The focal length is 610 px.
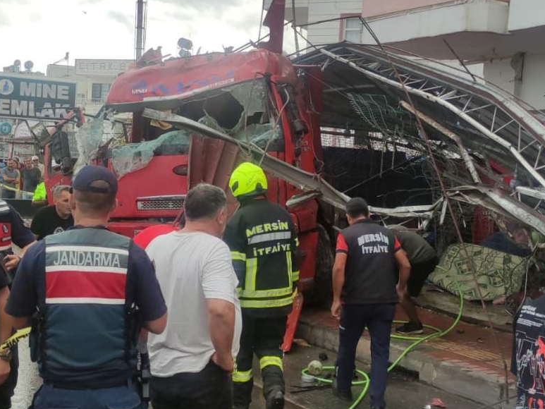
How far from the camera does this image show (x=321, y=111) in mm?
8306

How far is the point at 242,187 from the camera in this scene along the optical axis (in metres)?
4.64

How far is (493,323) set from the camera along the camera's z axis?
701 cm

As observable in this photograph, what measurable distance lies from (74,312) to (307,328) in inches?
189

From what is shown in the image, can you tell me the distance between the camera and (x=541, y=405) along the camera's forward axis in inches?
103

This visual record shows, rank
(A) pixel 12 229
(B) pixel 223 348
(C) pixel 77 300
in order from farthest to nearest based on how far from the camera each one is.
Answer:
1. (A) pixel 12 229
2. (B) pixel 223 348
3. (C) pixel 77 300

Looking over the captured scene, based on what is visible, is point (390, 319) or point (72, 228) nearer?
point (72, 228)

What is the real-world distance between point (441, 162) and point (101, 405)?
607 cm

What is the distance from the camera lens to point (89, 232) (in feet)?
8.12

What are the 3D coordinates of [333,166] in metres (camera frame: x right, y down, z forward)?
(0.99, -0.62, 10.11)

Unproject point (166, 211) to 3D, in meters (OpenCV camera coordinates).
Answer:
(-1.23, 0.09, 6.97)

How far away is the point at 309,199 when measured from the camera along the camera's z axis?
6.30 metres

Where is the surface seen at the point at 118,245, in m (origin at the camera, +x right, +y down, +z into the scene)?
(-0.63, 0.17, 2.46)

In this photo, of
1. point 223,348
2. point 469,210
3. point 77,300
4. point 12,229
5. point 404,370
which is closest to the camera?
point 77,300

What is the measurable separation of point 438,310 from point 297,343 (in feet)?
6.70

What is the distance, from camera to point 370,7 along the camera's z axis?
11359 millimetres

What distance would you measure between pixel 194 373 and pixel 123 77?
5.95m

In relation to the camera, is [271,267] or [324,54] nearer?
[271,267]

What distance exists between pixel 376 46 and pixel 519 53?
145 inches

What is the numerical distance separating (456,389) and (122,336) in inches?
151

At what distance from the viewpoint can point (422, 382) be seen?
18.9 ft

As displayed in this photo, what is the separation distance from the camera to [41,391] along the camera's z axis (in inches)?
97.0

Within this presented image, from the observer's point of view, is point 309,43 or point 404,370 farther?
point 309,43
